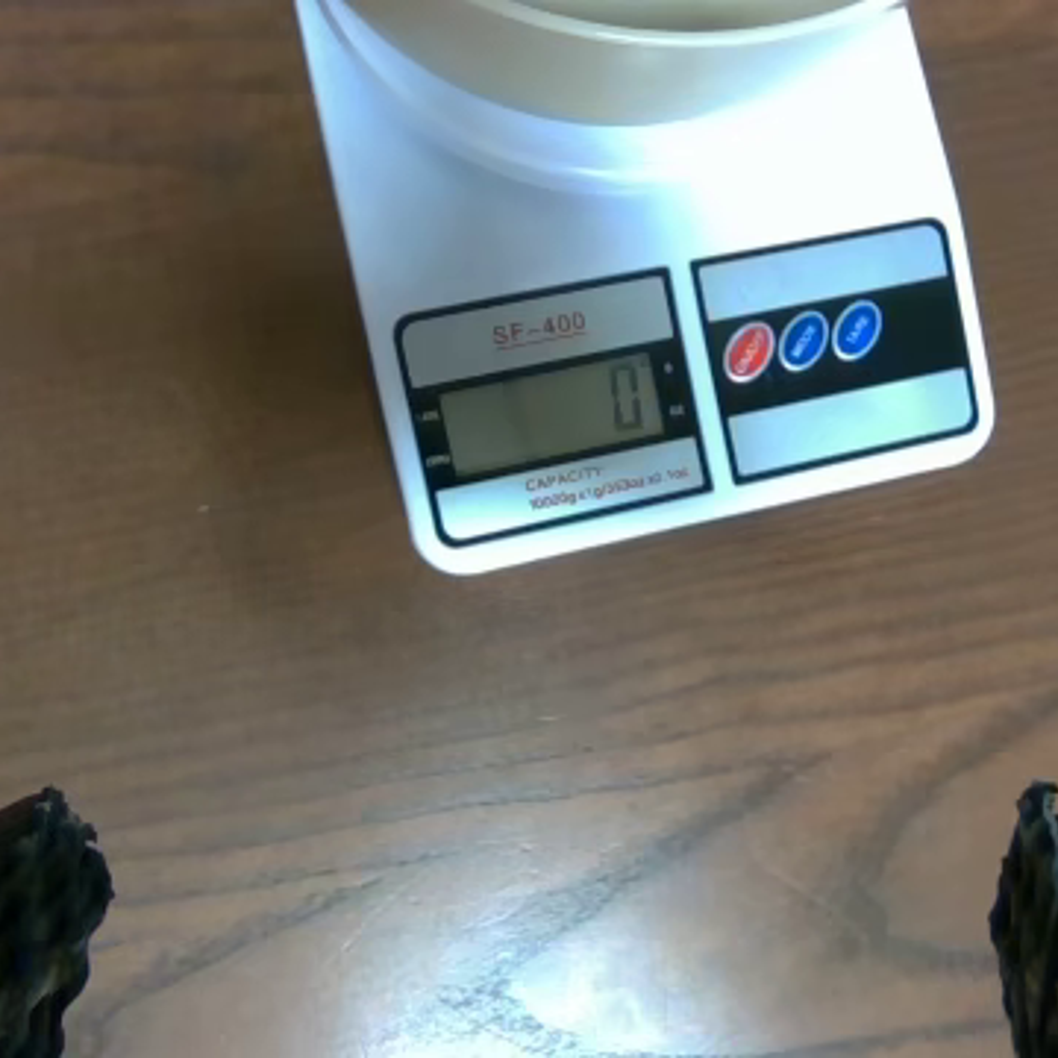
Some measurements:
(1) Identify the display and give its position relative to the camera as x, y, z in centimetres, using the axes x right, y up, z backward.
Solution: (-0.4, 2.7, -22.5)
